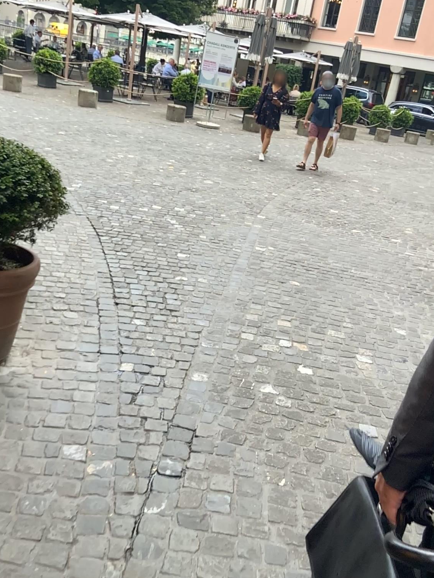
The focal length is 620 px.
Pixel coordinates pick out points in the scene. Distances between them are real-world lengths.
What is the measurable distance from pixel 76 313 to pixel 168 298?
0.70 metres

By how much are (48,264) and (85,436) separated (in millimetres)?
2143

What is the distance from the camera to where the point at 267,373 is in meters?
3.17

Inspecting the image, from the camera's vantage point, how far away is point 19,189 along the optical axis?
94.6 inches

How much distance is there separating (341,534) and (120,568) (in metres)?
0.90

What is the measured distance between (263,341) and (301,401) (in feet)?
2.30

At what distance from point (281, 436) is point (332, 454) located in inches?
8.9

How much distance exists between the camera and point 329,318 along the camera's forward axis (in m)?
4.12

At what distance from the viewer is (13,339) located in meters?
3.03

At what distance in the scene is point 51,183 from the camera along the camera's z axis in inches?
102

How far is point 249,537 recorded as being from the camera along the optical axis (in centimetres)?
198

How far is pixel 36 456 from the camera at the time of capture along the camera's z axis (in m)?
2.20

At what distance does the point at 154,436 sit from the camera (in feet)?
8.08

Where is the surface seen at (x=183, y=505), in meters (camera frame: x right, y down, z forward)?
(-0.11, 0.74, 2.08)

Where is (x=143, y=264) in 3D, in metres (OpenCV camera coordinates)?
(-0.55, -0.18, 4.63)

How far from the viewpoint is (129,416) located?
8.44 feet

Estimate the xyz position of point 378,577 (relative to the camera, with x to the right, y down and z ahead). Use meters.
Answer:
(0.25, 0.44, 0.94)

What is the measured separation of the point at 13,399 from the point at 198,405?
2.57 ft
